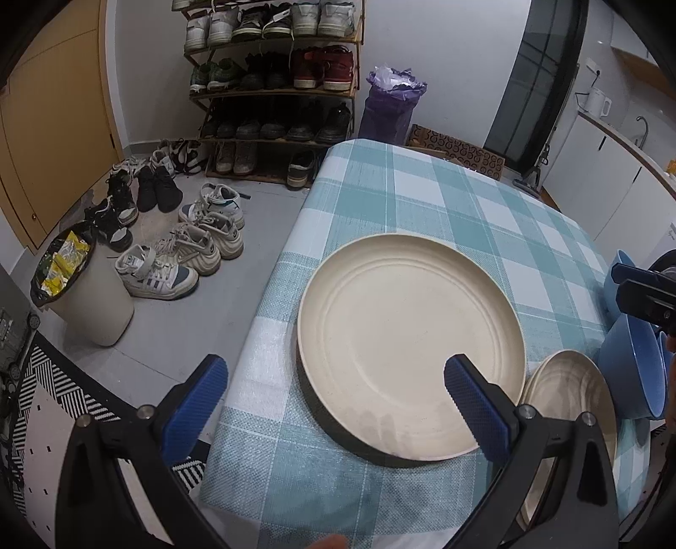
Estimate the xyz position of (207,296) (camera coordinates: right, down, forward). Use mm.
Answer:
(-379, 47, 695)

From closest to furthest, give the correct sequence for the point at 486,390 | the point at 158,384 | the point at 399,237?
the point at 486,390 < the point at 399,237 < the point at 158,384

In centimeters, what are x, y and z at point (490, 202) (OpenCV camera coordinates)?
(26.7, -13.4, 37.6)

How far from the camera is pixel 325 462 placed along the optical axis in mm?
139

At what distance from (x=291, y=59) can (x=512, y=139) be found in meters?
1.668

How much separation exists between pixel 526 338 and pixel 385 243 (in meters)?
0.185

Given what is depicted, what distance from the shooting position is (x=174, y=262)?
666 millimetres

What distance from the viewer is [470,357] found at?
194 mm

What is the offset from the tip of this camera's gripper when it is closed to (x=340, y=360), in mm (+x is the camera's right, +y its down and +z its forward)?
(3, 23, 48)

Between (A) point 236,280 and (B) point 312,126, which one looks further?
(B) point 312,126

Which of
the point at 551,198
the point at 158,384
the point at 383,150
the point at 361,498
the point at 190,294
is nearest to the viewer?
the point at 361,498

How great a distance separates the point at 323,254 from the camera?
0.248 metres

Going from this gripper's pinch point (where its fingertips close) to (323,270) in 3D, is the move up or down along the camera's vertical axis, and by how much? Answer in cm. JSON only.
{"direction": "up", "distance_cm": 4.2}

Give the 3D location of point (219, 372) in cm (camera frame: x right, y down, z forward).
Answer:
(-5.0, 3.9, 9.8)

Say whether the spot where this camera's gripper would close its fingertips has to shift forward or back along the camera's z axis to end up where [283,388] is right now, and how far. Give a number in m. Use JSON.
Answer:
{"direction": "forward", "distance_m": 0.036}

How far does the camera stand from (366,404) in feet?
0.536

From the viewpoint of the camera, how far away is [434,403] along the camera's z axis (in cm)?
17.1

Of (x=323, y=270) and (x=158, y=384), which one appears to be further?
(x=158, y=384)

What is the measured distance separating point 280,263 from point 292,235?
0.039 meters

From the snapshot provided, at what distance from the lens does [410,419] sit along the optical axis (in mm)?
162

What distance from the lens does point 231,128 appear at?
0.855m

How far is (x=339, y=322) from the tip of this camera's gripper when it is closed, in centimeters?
6.6

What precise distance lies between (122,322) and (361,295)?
733 millimetres

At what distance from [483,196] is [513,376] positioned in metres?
0.332

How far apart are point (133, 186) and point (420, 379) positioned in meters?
1.416

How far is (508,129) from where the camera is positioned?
4.394 feet

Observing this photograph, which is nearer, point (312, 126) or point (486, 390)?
point (486, 390)
